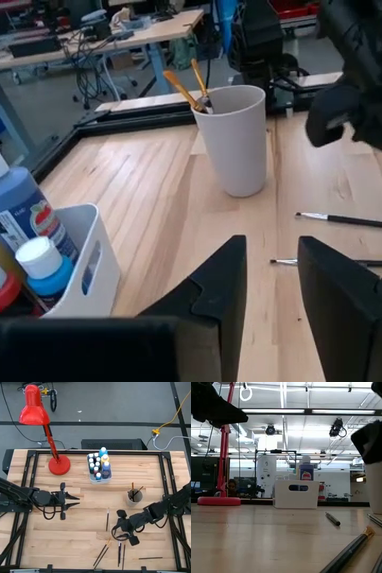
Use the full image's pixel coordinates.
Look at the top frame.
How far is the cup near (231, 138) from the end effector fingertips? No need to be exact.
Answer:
28 cm
